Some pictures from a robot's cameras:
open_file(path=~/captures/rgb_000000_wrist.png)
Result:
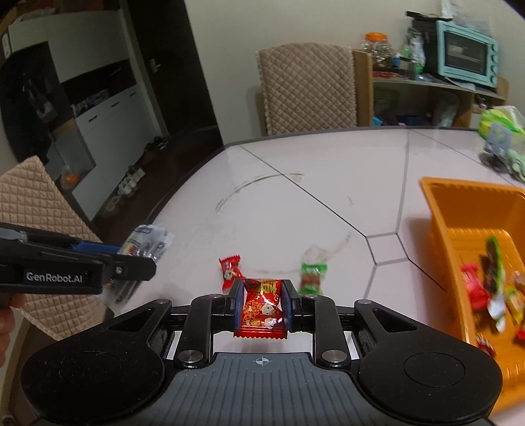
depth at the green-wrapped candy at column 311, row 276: 254 mm.
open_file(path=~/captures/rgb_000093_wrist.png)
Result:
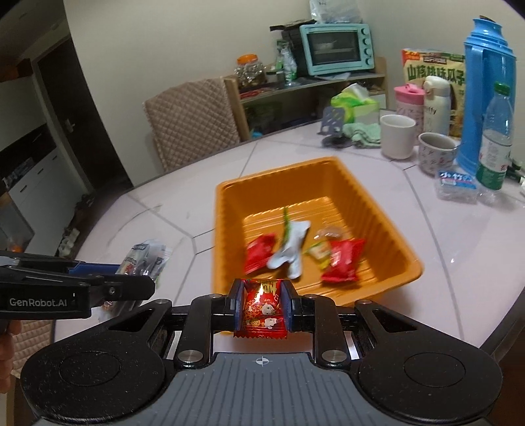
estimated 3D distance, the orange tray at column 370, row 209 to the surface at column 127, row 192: 671 mm.
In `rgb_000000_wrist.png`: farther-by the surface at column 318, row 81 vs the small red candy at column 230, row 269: 666 mm.
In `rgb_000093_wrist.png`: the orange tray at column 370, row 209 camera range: 290 mm.
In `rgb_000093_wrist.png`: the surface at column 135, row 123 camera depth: 1245 mm.
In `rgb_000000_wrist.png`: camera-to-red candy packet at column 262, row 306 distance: 119 mm.
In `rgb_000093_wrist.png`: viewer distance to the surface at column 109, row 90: 1064 mm.
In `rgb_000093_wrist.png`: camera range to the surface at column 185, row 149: 1203 mm.
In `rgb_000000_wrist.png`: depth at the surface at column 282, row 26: 937 mm.
